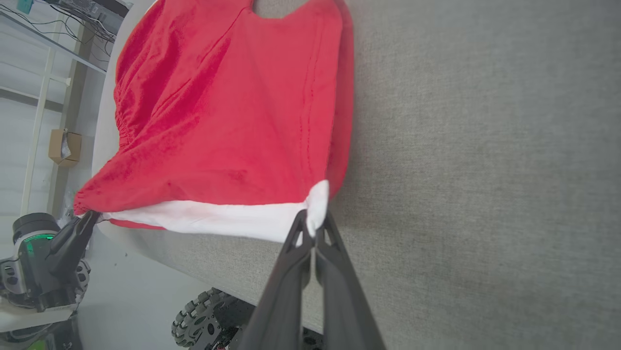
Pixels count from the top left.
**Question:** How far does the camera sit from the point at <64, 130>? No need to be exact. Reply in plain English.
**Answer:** 56 inches from the camera.

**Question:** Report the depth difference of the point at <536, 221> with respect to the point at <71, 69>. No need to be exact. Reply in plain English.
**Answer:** Roughly -57 inches.

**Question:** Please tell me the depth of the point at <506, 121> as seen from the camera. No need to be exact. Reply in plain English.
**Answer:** Somewhere near 4 inches.

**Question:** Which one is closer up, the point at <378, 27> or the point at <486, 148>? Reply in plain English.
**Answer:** The point at <486, 148> is closer to the camera.

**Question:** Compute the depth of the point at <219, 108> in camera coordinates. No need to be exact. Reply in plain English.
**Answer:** Depth: 8 inches.

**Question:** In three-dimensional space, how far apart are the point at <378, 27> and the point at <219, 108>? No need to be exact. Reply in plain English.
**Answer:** About 5 inches.

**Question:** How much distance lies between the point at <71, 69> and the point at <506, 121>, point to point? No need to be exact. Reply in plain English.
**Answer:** 91 inches

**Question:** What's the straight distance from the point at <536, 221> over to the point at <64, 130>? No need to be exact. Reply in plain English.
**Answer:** Close to 83 inches.

